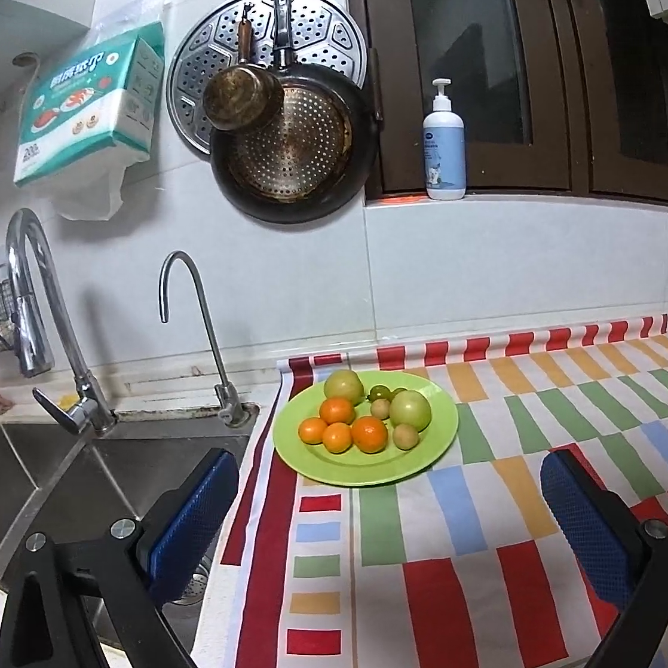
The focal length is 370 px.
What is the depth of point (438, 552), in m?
0.271
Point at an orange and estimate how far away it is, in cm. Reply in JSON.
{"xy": [368, 432], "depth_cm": 37.7}
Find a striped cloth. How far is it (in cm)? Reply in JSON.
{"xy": [441, 594], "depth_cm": 23.3}
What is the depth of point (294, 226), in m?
0.483
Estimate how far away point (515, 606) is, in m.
0.214
